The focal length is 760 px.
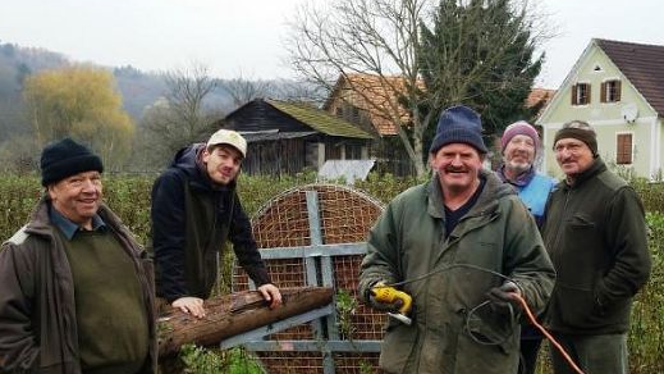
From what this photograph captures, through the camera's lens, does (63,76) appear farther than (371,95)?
Yes

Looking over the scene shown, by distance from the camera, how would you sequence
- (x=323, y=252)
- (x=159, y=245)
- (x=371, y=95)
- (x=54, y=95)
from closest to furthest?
1. (x=159, y=245)
2. (x=323, y=252)
3. (x=371, y=95)
4. (x=54, y=95)

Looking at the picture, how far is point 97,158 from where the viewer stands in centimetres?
302

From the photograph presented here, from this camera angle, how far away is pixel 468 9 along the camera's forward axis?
33742 millimetres

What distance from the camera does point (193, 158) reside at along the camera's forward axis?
4.10m

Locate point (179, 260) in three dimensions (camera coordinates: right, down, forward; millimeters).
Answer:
(-780, 381, 3953)

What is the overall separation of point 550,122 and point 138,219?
34.1 m

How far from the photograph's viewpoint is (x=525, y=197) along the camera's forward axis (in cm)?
414

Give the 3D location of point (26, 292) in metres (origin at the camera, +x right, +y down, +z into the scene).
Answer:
(-1.09, 0.38, 2.77)

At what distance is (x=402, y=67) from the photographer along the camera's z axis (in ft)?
111

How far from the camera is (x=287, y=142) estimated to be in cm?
3682

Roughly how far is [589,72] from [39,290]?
3908 cm

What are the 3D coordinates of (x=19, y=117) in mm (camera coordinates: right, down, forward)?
(-28232, -6248, 71374)

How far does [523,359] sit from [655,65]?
37.9 m

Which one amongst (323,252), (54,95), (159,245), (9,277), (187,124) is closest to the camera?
(9,277)

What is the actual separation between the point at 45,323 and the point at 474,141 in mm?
1762

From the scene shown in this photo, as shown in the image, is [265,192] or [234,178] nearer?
[234,178]

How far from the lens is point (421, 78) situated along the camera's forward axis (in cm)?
3500

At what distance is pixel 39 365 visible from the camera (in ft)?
8.95

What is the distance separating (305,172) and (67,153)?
37.8ft

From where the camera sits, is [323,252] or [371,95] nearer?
[323,252]

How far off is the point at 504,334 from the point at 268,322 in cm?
163

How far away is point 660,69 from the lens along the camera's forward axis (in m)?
37.8
